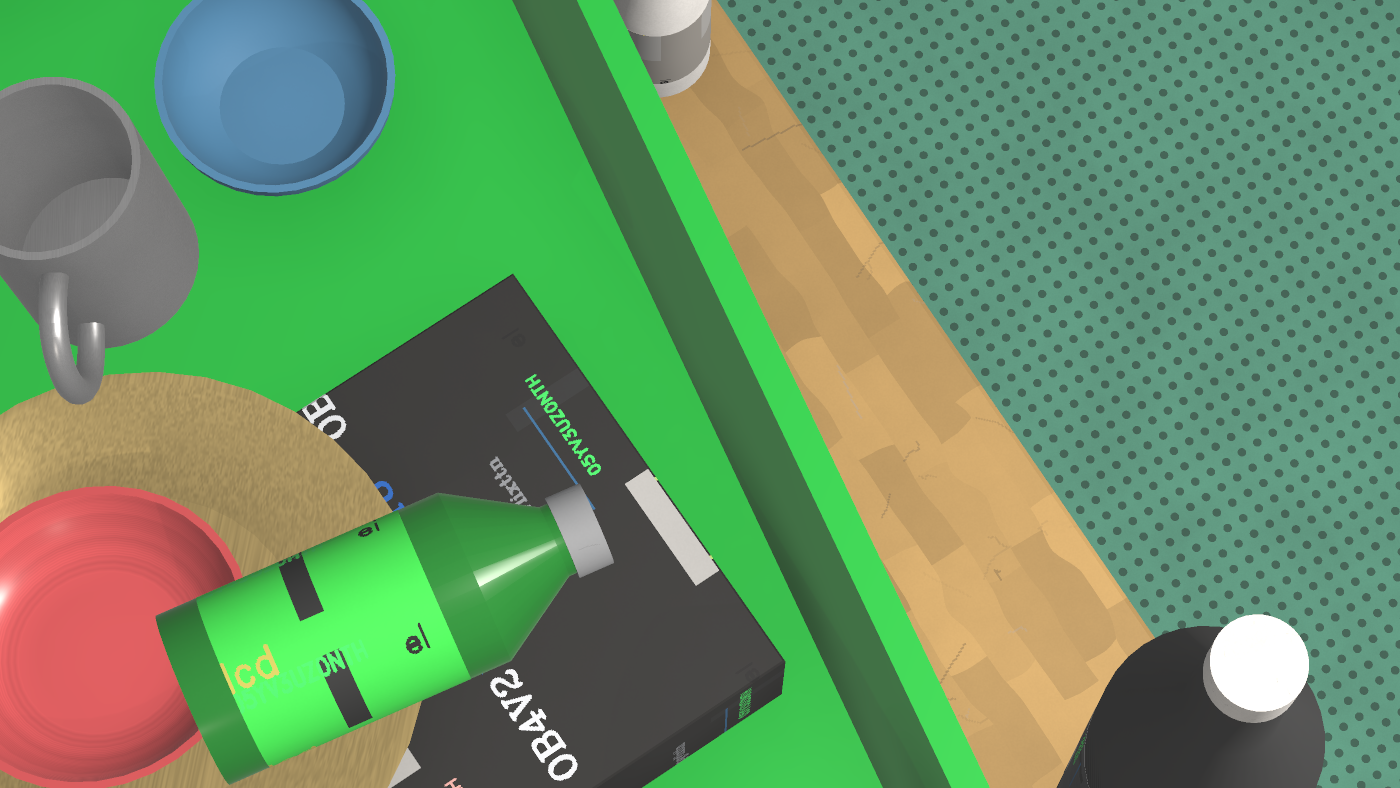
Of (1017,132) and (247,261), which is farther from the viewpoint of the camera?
(1017,132)

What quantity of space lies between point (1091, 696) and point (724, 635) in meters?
0.153

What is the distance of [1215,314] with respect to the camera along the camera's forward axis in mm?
2271

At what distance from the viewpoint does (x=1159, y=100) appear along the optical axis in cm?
230.8

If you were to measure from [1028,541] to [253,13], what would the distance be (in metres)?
0.368

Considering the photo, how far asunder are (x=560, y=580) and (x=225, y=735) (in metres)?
0.126

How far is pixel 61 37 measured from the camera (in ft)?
5.110

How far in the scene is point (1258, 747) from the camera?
123.8 cm

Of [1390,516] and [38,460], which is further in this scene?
[1390,516]

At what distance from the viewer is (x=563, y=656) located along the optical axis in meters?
1.427

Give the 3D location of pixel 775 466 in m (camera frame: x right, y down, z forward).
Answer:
(0.027, 0.026, 1.391)

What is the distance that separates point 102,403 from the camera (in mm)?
1416

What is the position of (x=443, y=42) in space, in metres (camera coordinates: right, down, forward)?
(-0.102, -0.140, 1.558)

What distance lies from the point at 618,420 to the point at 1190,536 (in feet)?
2.583

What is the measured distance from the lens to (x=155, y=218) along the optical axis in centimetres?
138.6

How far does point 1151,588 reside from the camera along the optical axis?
7.299 ft

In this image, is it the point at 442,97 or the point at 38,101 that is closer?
the point at 38,101
